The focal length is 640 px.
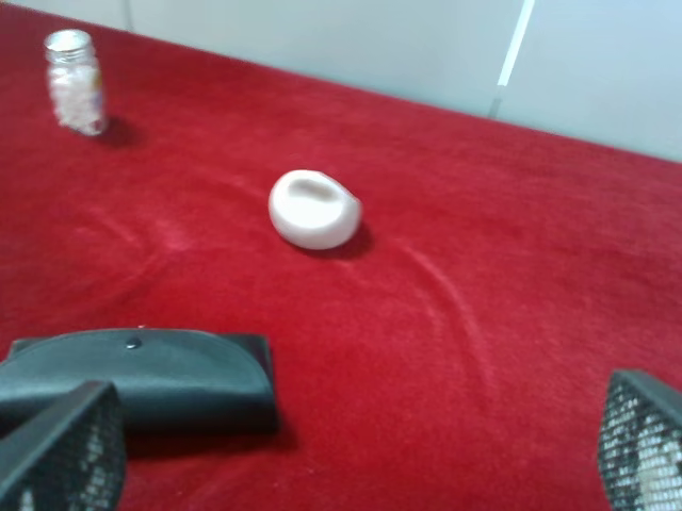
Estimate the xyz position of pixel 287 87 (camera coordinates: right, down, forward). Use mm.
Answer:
(-52, -173, 645)

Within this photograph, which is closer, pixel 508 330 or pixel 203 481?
pixel 203 481

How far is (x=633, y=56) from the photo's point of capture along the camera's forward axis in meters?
0.576

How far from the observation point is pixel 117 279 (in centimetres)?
46.2

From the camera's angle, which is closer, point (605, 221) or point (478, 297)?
point (478, 297)

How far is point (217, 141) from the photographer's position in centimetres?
57.9

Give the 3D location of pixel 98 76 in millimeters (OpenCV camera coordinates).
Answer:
(-201, -155, 543)

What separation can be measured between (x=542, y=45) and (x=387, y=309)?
30.3cm

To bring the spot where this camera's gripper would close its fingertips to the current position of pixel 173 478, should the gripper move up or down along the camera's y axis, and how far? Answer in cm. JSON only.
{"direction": "down", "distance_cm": 9.5}

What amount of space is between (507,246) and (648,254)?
0.373 feet

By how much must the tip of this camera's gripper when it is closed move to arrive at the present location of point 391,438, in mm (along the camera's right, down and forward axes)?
(28, 79, 277)

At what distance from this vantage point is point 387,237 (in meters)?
0.513

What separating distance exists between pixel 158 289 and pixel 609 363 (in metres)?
0.319

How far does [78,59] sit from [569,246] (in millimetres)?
422

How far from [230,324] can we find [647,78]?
1.425 feet

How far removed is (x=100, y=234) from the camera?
1.606 ft

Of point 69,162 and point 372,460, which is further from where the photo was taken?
point 69,162

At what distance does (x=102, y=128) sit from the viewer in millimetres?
569

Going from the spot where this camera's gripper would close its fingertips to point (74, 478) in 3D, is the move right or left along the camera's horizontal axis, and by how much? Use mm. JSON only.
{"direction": "left", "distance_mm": 45}

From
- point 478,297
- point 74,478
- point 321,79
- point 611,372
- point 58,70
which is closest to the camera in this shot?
point 74,478

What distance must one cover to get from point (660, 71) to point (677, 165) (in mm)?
89

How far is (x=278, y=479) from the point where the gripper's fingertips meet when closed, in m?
0.276

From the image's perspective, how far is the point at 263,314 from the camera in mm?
452

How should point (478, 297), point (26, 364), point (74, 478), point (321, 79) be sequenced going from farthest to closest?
point (321, 79), point (478, 297), point (26, 364), point (74, 478)

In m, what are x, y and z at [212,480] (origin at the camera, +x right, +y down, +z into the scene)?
(-0.073, 0.127, 0.373)

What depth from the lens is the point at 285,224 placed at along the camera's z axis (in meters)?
0.484

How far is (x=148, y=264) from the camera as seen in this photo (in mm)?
473
